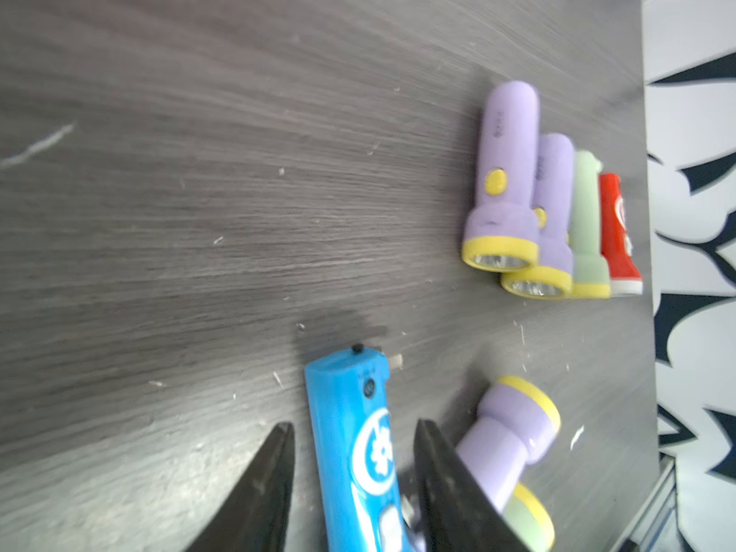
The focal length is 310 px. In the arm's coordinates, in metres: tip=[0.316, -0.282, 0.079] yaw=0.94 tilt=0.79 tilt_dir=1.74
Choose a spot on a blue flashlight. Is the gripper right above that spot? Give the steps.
Blue flashlight: pixel (346, 378)
Where the gripper would land: (277, 388)
Error right in the image ≈ 0.014 m
Error up in the image ≈ 0.010 m
Image right, in the arm's axes = (cos(yaw), sin(yaw)) = (cos(0.94), sin(0.94)) = (0.590, 0.808)
Image up, in the arm's axes = (-sin(yaw), cos(yaw)) = (-0.808, 0.590)
Move = error right * image right + error up * image up = 0.014 * (0.590, 0.808) + 0.010 * (-0.808, 0.590) = (0.000, 0.017) m
New position = tip + move = (0.316, -0.282) + (0.000, 0.017) = (0.316, -0.265) m
Distance to move = sqrt(0.000^2 + 0.017^2) = 0.017 m
Lined up (within 0.02 m)? 0.017 < 0.02, so yes
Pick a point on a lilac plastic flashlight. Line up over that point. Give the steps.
Lilac plastic flashlight: pixel (499, 246)
Where the gripper would land: (277, 388)
Error right in the image ≈ 0.126 m
Error up in the image ≈ 0.066 m
Image right, in the arm's axes = (cos(yaw), sin(yaw)) = (cos(0.94), sin(0.94)) = (0.590, 0.808)
Image up, in the arm's axes = (-sin(yaw), cos(yaw)) = (-0.808, 0.590)
Move = error right * image right + error up * image up = 0.126 * (0.590, 0.808) + 0.066 * (-0.808, 0.590) = (0.021, 0.141) m
New position = tip + move = (0.316, -0.282) + (0.021, 0.141) = (0.337, -0.141) m
Distance to move = sqrt(0.021^2 + 0.141^2) = 0.143 m
Lined up to begin with (within 0.02 m)? 0.143 >= 0.02, so no
